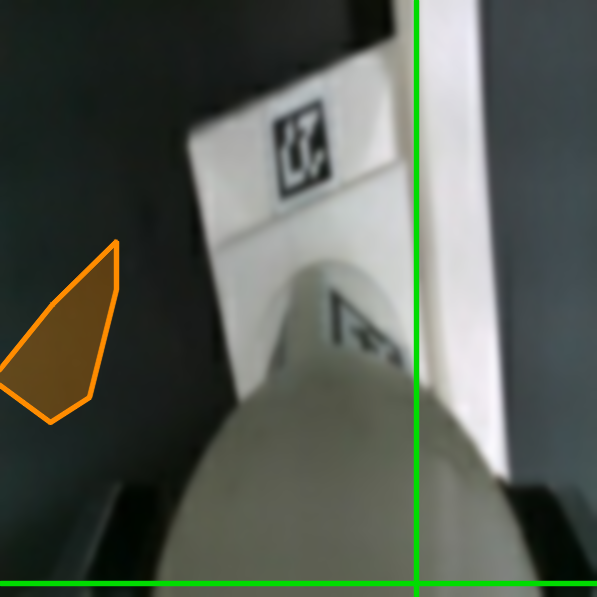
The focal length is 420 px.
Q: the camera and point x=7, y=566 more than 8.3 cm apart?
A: Yep.
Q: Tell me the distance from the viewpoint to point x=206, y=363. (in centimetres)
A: About 19 cm.
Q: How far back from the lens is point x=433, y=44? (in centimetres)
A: About 14 cm.
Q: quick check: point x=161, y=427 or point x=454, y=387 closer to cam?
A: Point x=454, y=387.
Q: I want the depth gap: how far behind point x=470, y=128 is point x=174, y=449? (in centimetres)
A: About 5 cm.
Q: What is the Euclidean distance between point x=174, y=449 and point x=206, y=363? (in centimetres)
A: About 3 cm.
